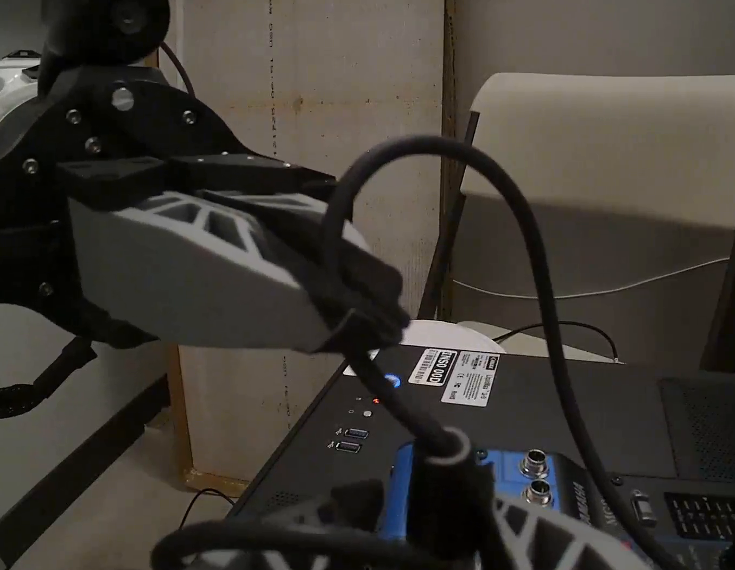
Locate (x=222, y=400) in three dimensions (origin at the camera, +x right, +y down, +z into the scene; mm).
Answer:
(-335, 255, 1200)

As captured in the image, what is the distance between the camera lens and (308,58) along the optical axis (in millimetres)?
1026

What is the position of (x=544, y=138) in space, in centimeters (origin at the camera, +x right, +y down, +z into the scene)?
(28.1, -24.1, 84.0)

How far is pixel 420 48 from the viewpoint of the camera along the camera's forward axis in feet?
3.147

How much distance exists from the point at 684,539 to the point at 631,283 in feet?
3.351

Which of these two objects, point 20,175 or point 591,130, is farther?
point 591,130

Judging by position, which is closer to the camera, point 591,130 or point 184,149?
point 184,149

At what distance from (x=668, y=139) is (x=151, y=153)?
75.2 cm

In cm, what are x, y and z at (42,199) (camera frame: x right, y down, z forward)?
(-9.2, -2.5, 14.8)

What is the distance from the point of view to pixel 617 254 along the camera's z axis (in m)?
1.081

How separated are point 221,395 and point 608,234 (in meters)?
0.922

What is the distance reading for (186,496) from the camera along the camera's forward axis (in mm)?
1197

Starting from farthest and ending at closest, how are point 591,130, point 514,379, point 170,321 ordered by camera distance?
point 591,130, point 514,379, point 170,321

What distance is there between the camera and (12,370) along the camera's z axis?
42.54 inches

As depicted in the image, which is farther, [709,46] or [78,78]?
[709,46]

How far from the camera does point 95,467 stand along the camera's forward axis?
1.270 m

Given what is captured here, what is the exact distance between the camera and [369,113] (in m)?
1.008

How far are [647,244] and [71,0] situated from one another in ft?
3.686

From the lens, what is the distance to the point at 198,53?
109.3 centimetres

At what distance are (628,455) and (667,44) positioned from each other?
0.947 metres

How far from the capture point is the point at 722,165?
64.5 centimetres

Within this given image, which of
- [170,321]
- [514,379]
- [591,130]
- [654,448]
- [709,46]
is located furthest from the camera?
[709,46]

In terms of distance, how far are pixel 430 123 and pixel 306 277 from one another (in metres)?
0.913
